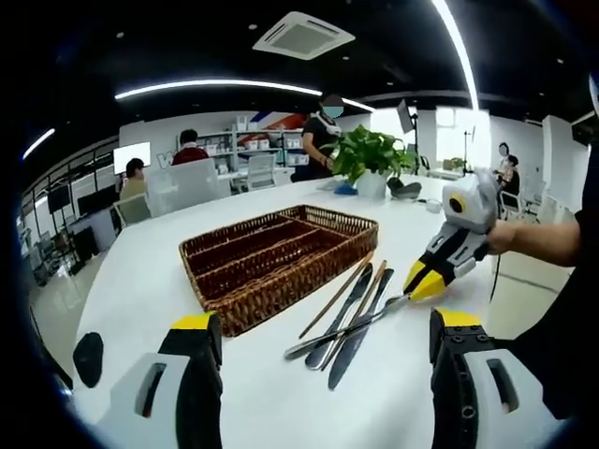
foreground pick, the surface at (272,141) vs the surface at (449,267): the surface at (449,267)
sensor-to-surface at (251,159) distance: 2.47 m
distance from camera to the surface at (365,318): 0.22 m
